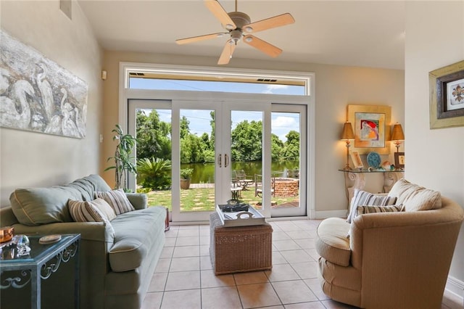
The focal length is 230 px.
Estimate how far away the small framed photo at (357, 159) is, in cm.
410.5
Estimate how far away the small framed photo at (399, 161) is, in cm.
415.2
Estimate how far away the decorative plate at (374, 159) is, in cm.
411.3
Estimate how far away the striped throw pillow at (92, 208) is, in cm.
179.6
